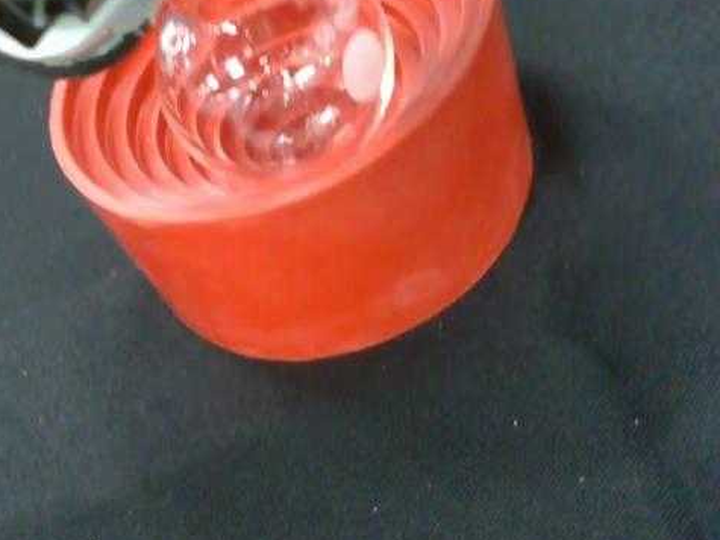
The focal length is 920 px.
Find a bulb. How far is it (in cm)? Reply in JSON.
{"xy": [273, 43], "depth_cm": 17.6}
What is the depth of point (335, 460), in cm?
18.4
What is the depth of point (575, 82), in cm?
21.4
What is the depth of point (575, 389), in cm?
17.4
